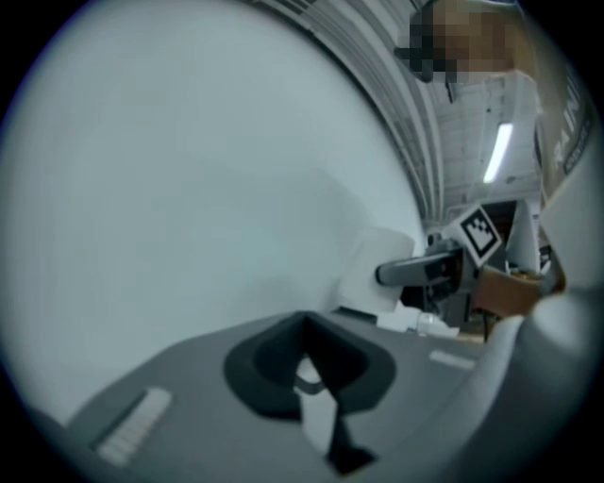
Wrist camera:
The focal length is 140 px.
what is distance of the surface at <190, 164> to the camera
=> about 13.3cm
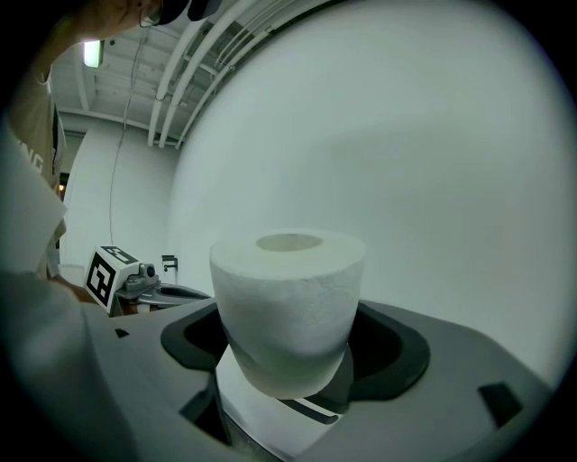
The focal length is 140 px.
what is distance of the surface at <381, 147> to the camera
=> about 14.4cm
